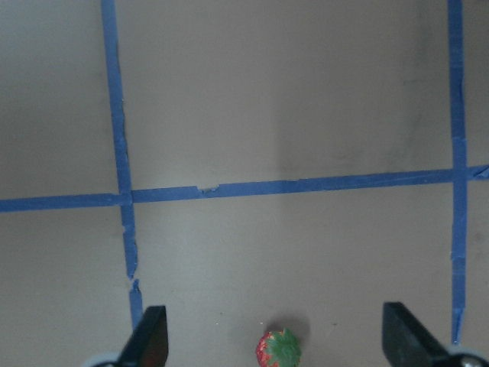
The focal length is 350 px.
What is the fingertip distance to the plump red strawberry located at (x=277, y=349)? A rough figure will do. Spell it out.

Ten centimetres

